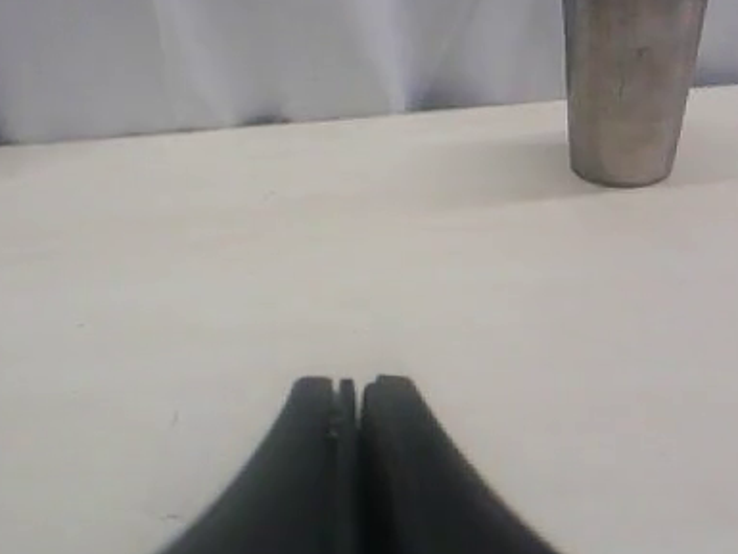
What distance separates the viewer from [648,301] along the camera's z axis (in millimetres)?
467

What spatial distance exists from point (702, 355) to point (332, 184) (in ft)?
0.853

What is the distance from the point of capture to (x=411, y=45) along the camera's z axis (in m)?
0.658

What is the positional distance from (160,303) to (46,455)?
0.373 ft

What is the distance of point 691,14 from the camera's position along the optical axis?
506 millimetres

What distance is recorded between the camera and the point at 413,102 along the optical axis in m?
0.682

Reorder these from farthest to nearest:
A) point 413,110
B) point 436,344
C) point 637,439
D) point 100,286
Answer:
1. point 413,110
2. point 100,286
3. point 436,344
4. point 637,439

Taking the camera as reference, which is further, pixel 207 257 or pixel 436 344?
pixel 207 257

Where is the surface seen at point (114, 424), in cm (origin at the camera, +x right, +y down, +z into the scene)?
(-11.2, 6.4, 41.7)

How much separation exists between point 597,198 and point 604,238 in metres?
0.048

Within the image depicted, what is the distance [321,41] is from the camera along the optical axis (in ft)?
2.129

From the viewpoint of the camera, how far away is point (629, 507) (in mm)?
358

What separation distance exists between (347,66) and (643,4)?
0.757 feet

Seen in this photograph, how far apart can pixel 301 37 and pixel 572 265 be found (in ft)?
0.872

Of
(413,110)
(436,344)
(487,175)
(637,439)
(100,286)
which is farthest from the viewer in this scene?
(413,110)

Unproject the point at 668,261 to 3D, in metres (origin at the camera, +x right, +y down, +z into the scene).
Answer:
(0.157, -0.008, 0.497)

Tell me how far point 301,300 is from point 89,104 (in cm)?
27.3

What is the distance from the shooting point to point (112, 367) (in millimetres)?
453

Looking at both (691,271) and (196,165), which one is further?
(196,165)

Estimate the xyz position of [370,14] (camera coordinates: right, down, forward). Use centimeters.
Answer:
(0.1, -18.1, 64.2)

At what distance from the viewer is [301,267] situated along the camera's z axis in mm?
517

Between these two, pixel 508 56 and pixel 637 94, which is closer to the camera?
pixel 637 94

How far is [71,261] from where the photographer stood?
543 millimetres
